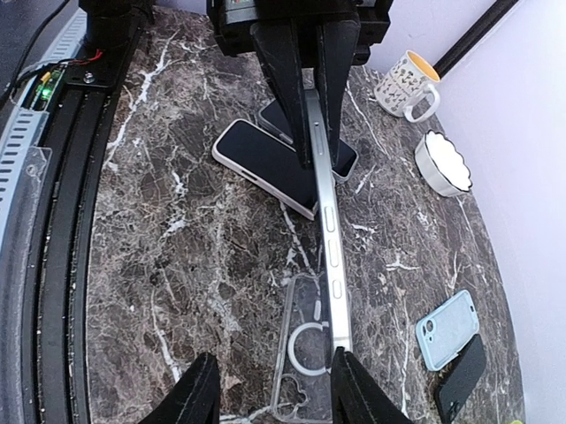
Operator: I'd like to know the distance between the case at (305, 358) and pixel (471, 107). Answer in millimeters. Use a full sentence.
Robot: Pixel (471, 107) lies at a distance from the case at (305, 358) of about 714 mm.
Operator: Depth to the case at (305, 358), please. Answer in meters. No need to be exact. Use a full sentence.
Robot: Looking through the camera, the case at (305, 358) is about 0.27 m away.
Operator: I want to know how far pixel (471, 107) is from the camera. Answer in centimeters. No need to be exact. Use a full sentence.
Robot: From where the picture was taken, pixel (471, 107) is about 62 cm away.
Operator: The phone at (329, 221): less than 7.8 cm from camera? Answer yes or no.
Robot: no
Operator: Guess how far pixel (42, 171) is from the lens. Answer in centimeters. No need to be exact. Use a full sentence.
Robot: Pixel (42, 171) sits 24 cm from the camera.
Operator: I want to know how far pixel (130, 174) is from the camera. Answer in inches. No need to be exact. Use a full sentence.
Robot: Pixel (130, 174) is at a depth of 11 in.
